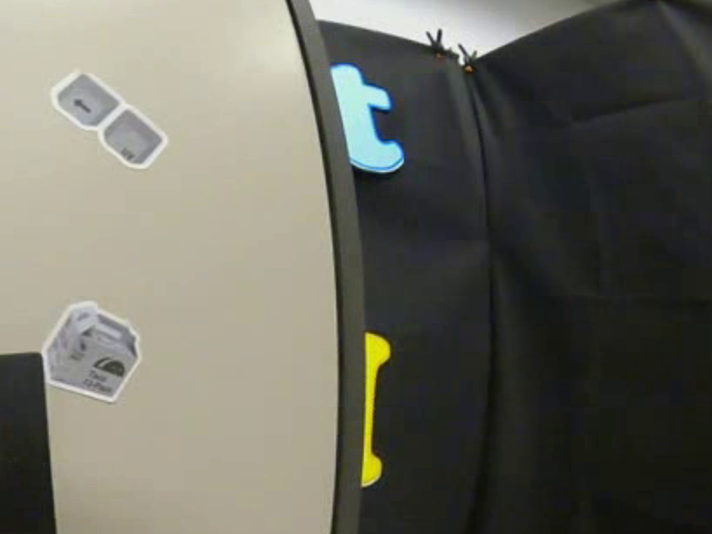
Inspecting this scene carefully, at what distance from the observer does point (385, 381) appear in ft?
3.635

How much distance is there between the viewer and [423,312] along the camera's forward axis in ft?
3.845

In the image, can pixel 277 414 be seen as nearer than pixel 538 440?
Yes

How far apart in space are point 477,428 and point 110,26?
3.757ft

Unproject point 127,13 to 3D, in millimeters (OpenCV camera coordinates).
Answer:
(-121, -198, 318)

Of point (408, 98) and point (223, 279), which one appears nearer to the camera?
point (223, 279)

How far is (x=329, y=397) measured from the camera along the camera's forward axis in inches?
14.26

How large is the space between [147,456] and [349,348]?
0.526 ft

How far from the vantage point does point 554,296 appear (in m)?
1.124

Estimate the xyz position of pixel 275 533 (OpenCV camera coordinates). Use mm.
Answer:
(-42, 192, 322)

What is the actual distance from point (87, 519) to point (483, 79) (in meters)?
1.383

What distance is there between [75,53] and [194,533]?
1.102 feet

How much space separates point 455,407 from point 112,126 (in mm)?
1049

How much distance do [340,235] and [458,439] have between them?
941mm

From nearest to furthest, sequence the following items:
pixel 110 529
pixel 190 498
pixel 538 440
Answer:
pixel 110 529 < pixel 190 498 < pixel 538 440

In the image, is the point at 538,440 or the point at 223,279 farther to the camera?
the point at 538,440

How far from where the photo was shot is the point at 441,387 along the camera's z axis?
117.3 cm

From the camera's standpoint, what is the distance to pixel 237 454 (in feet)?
1.014

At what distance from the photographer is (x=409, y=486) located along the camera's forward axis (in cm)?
111.4

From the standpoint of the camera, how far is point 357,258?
0.390 m

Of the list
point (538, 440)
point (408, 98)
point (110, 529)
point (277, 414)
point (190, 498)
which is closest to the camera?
point (110, 529)

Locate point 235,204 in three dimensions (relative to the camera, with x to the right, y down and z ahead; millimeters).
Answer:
(-70, -43, 336)

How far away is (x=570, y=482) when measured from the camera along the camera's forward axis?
1.013m
